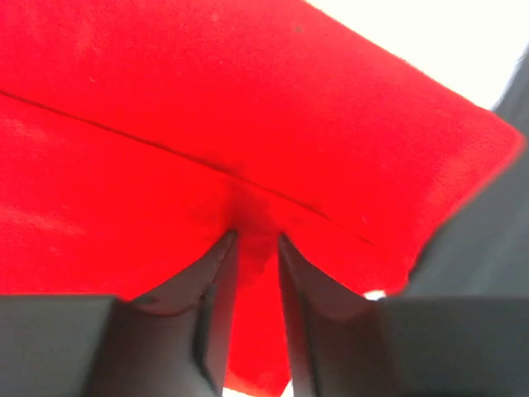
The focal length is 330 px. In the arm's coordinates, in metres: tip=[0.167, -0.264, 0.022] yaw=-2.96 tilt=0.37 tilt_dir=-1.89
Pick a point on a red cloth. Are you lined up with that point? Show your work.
Red cloth: pixel (250, 116)
Going straight down, the gripper lands at: (251, 229)
Offset right in the picture ≈ 0.001 m
Offset up in the picture ≈ 0.055 m
Picture right, in the arm's axes = (cos(yaw), sin(yaw)) = (cos(-2.96), sin(-2.96)) = (-0.984, -0.181)
Picture up, in the arm's axes = (-sin(yaw), cos(yaw)) = (0.181, -0.984)
Move = offset right × picture right + offset up × picture up = 0.001 × (-0.984, -0.181) + 0.055 × (0.181, -0.984) = (0.009, -0.054) m
Target = tip + move = (0.167, -0.264) + (0.009, -0.054) = (0.176, -0.318) m
Distance to move = √(0.009² + (-0.054)²) = 0.055 m
Lined up (within 0.02 m)? 0.055 ≥ 0.02, so no
